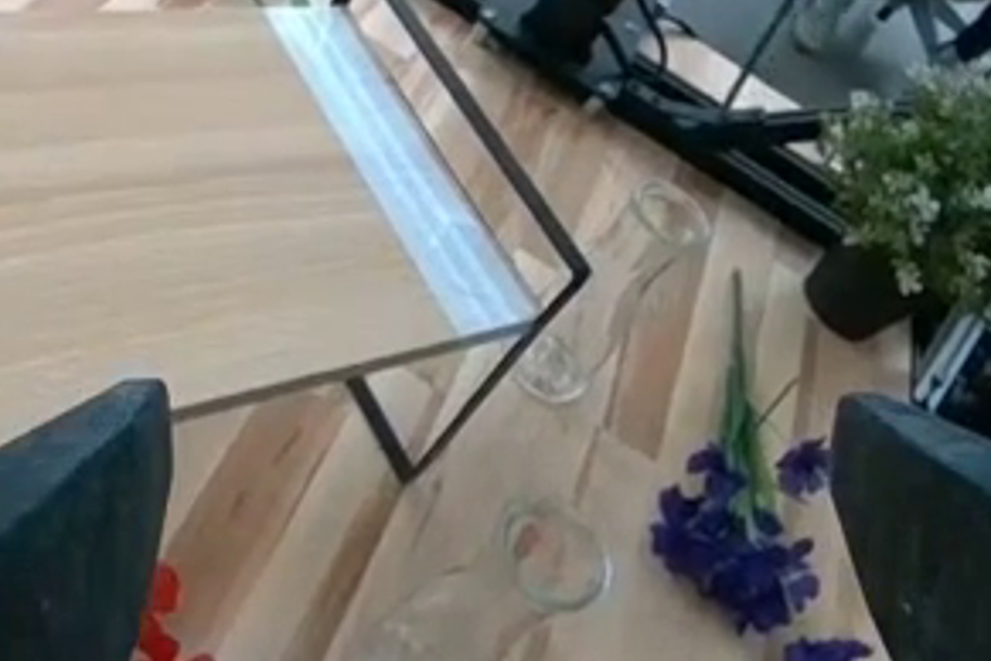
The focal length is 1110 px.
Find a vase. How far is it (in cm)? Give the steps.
Pixel: (430, 652)
Opposite edges: (439, 578), (504, 652)
Apparent span = sqrt((504 - 439)**2 + (652 - 578)**2) = 98 px
Actual span ~ 4.0 cm
Distance from the camera = focal length * actual span / apparent span = 1110 * 4.0 / 98 = 45.3 cm
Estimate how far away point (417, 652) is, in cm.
50.3
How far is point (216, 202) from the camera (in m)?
0.439
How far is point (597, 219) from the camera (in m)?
0.782
